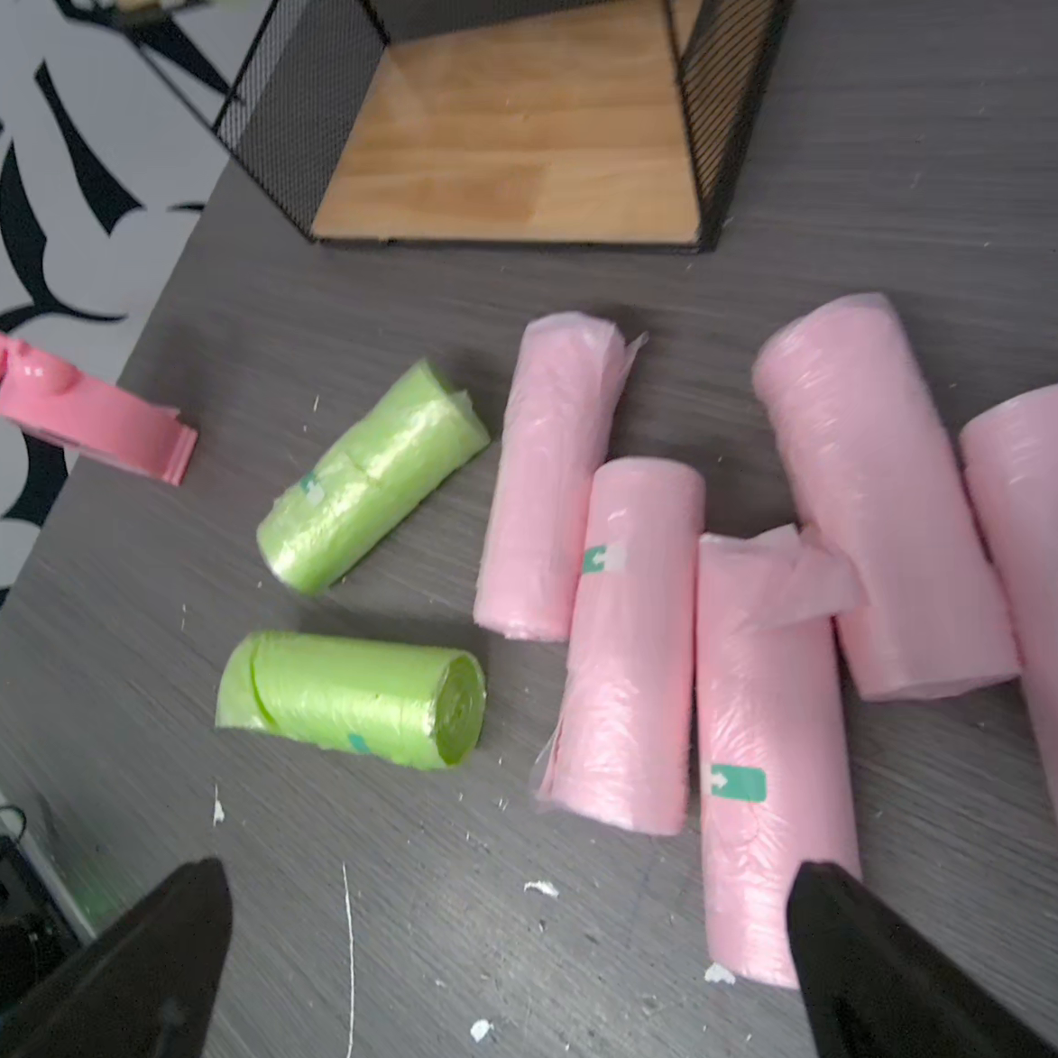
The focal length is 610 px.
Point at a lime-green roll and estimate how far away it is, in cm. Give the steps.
Pixel: (421, 434)
Opposite edges: (276, 576), (463, 391)
Size in the image = √((463 − 276)² + (576 − 391)²) = 263 px
Actual size ≈ 13.7 cm
Depth = focal length × actual size ÷ size in the image = 610 × 13.7 ÷ 263 = 31.8 cm
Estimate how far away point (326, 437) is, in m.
0.397
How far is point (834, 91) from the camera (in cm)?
30.8
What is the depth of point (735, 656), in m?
0.212
